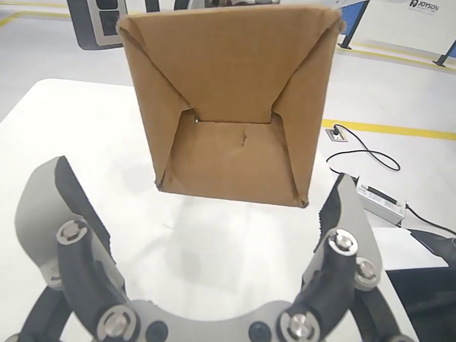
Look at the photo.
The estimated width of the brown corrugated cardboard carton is 7 centimetres.
